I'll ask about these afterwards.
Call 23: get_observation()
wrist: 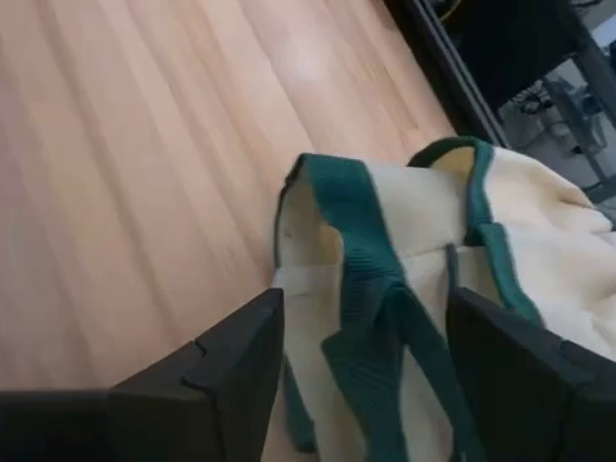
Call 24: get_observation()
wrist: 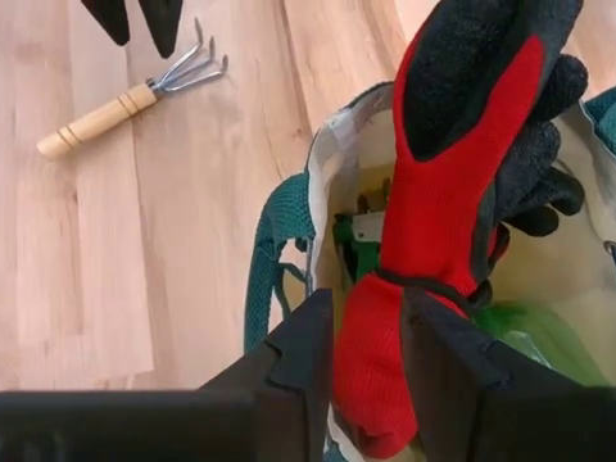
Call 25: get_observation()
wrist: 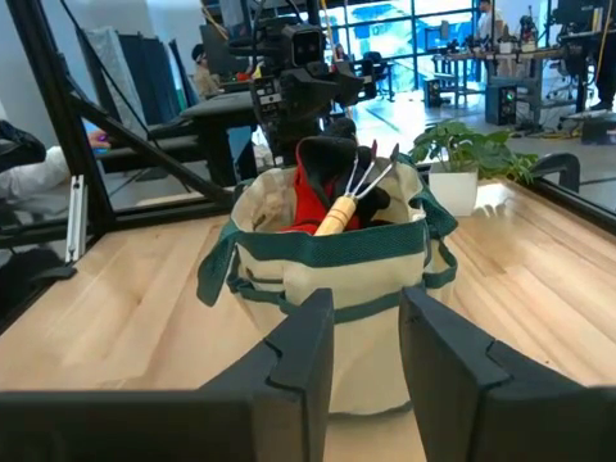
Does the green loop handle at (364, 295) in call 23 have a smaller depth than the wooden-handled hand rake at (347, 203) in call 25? yep
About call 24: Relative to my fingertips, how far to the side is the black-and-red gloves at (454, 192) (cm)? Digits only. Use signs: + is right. 3.5
